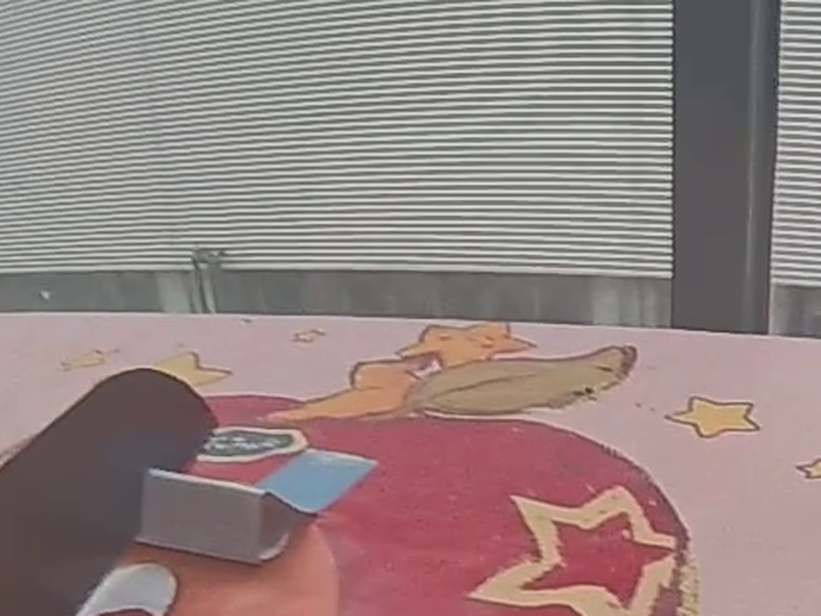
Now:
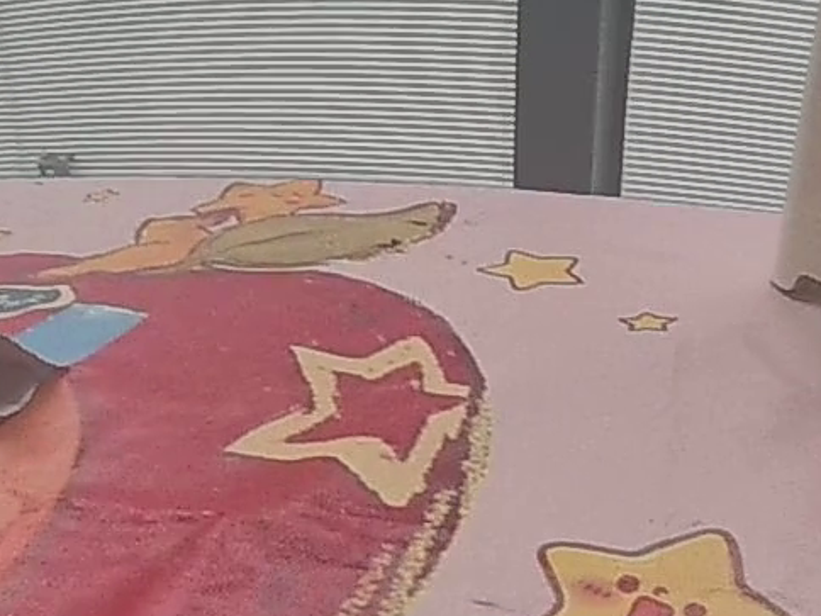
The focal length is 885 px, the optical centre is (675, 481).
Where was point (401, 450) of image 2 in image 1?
[623, 598]
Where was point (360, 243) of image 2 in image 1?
[555, 390]
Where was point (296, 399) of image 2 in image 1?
[523, 547]
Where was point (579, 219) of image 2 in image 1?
[750, 363]
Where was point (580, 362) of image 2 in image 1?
[768, 510]
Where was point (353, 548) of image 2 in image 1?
out of view
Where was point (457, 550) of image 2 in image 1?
out of view
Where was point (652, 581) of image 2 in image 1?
out of view
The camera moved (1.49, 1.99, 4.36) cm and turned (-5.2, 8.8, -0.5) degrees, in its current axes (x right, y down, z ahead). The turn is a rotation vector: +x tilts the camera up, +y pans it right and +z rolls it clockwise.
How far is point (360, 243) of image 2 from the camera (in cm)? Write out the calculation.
In image 1: (555, 390)
Lens distortion: too large to triangulate
Depth by eye ~ 36.7 cm
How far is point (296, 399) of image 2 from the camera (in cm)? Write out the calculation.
In image 1: (523, 547)
Lens distortion: too large to triangulate
Depth by eye ~ 25.6 cm
